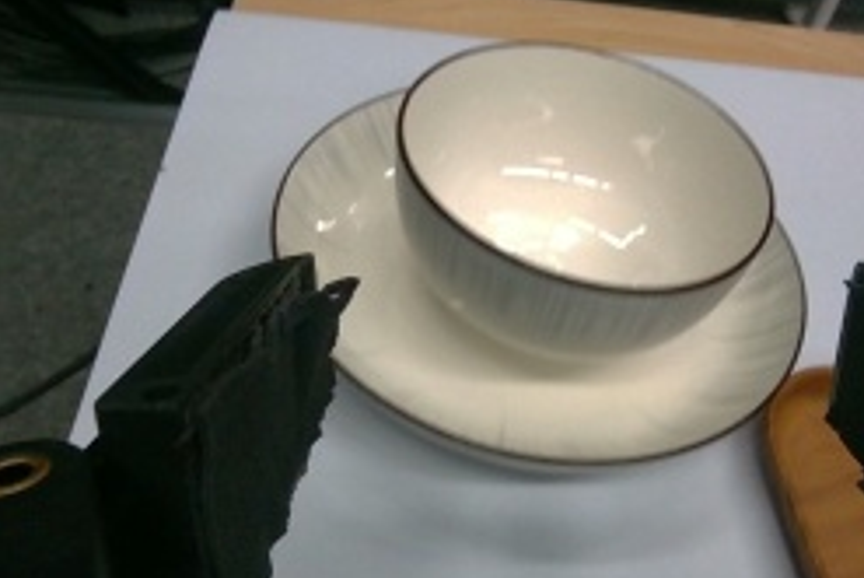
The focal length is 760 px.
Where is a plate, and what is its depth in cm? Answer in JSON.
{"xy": [617, 411], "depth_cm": 24.2}
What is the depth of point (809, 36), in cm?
52.0
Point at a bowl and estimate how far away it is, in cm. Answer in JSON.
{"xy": [557, 117], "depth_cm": 27.3}
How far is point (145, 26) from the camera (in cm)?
134.9
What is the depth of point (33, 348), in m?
0.95
